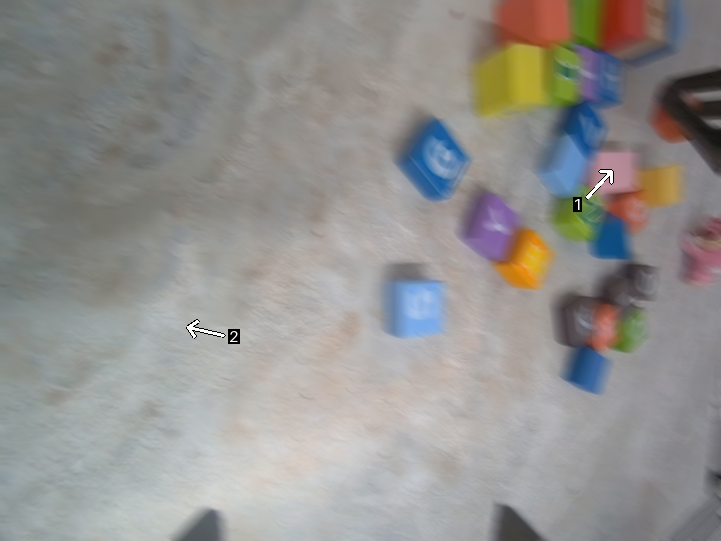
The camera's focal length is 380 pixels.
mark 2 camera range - 167 mm
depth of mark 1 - 302 mm
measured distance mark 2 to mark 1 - 318 mm
